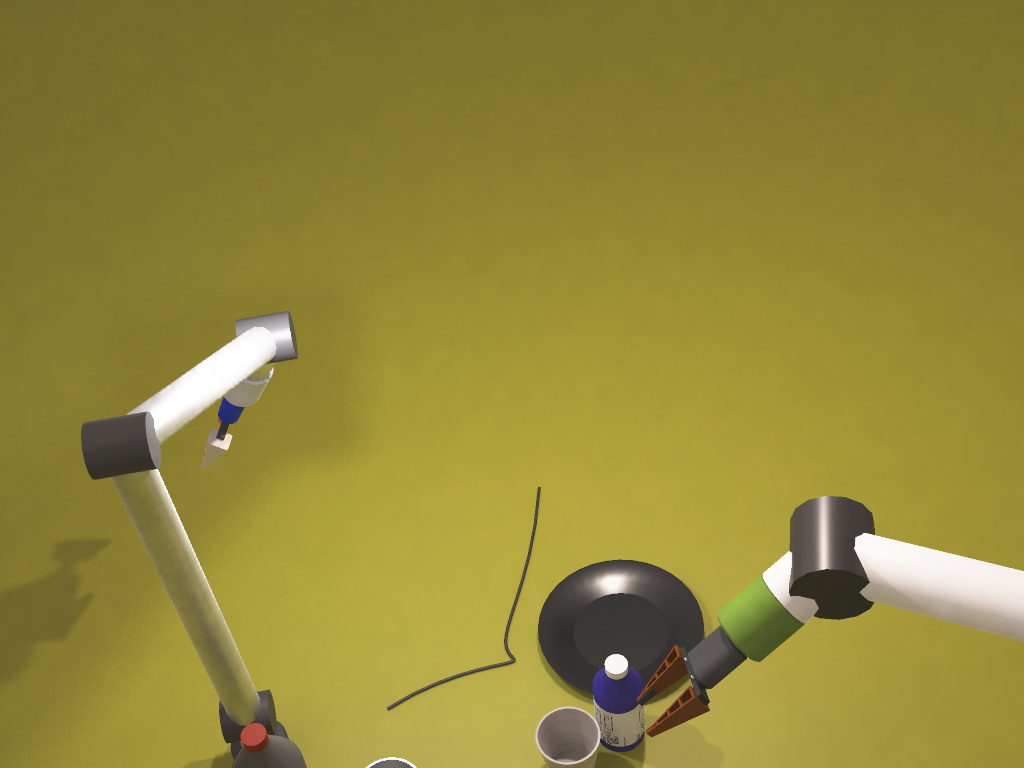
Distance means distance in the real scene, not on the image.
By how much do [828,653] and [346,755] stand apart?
27.24 inches

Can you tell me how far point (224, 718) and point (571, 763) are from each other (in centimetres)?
46.2

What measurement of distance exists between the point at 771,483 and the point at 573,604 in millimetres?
384

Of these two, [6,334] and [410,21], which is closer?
[6,334]

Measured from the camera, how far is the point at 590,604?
7.026 feet

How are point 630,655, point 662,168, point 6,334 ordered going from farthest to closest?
point 662,168, point 6,334, point 630,655

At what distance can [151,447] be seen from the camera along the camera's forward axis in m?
1.469

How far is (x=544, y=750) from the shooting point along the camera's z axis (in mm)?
1934

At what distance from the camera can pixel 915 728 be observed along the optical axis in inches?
77.17

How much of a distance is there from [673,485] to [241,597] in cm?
69.3

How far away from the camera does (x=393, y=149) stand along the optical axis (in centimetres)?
296.9

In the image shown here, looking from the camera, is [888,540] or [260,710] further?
[260,710]

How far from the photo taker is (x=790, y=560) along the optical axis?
5.185ft

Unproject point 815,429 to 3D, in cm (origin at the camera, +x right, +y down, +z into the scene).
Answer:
(49.1, 7.4, 234.5)

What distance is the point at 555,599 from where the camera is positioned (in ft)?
7.017

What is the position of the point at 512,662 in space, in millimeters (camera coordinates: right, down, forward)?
(1, 400, 2084)

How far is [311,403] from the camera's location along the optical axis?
2.485 meters
